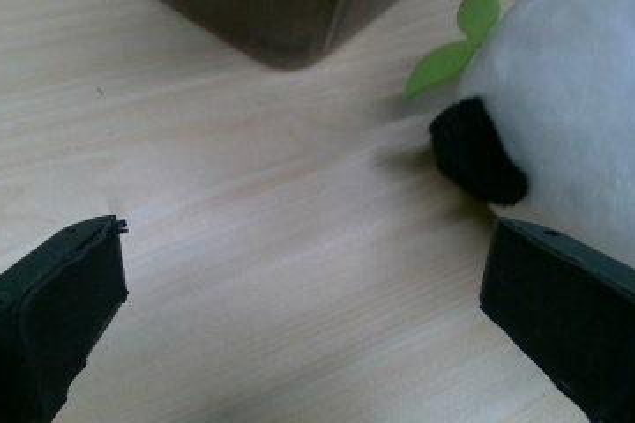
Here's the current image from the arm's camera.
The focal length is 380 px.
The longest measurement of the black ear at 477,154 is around 3.7 centimeters.
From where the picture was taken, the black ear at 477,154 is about 12.8 centimeters away.
